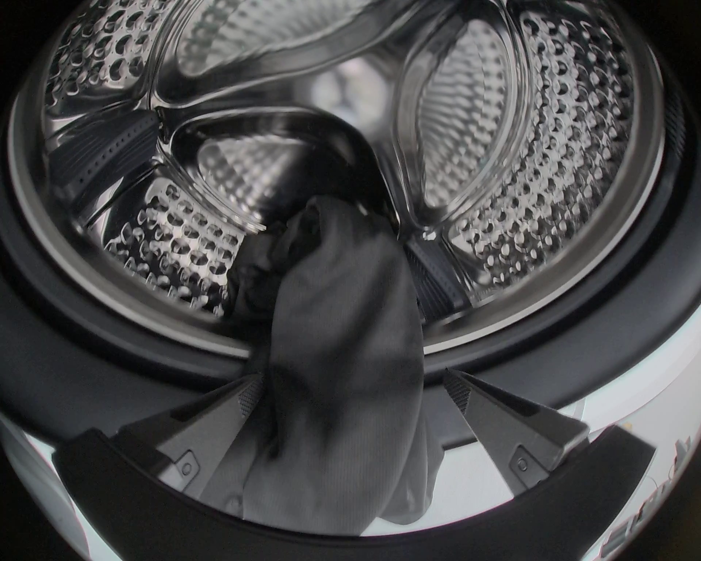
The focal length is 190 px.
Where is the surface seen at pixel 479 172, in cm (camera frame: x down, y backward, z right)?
(-17.9, -25.2, 21.7)

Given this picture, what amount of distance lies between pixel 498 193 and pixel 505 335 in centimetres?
24.3

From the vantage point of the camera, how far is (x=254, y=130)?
16.6 centimetres

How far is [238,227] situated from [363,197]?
0.20 m

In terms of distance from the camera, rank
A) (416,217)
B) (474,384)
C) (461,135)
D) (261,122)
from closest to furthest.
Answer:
(474,384) → (261,122) → (461,135) → (416,217)

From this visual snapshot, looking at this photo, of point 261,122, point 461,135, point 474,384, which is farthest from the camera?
point 461,135

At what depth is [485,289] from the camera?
0.745ft

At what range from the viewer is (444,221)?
311mm

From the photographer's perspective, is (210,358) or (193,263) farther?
(193,263)

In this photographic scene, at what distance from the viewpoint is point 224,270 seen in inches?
8.70

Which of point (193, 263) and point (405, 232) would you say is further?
point (405, 232)

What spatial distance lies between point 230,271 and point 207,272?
0.095ft

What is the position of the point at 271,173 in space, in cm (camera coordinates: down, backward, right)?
(-14.6, -22.8, -10.8)

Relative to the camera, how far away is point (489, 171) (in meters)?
0.24

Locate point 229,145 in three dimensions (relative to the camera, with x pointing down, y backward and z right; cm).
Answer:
(-17.0, -18.3, -15.2)

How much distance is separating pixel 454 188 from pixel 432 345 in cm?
27.3

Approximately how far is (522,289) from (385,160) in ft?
0.67

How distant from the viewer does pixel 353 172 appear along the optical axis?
0.746 ft

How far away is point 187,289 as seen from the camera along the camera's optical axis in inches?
6.72

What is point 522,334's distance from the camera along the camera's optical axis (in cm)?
10.4

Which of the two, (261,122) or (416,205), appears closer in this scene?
(261,122)

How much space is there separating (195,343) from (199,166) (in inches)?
9.95

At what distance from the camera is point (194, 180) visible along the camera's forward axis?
0.20 m
